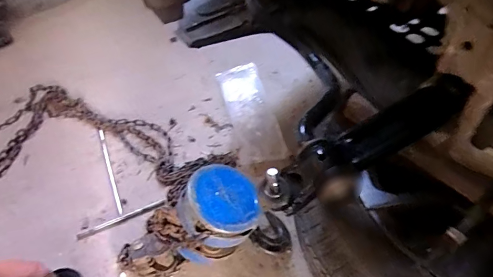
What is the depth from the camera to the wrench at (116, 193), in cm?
81.9
